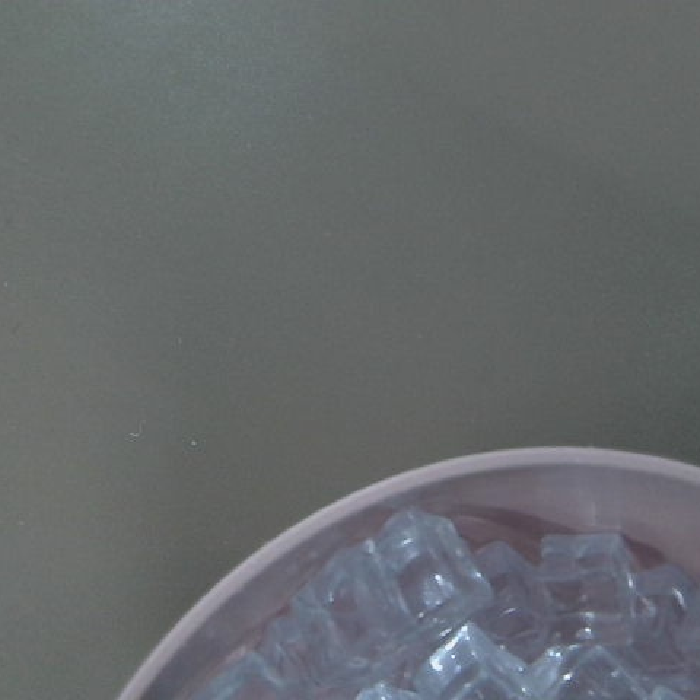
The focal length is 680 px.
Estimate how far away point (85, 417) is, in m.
0.227
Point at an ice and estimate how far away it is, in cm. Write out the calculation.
Pixel: (467, 670)
Edge pixels: (425, 662), (522, 662)
Apparent size = 522 - 425 = 97 px
Real size ≈ 2.5 cm
Distance = focal length × real size / apparent size = 680 × 2.5 / 97 = 17.5 cm
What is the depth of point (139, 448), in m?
0.226
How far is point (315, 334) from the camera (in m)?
0.237
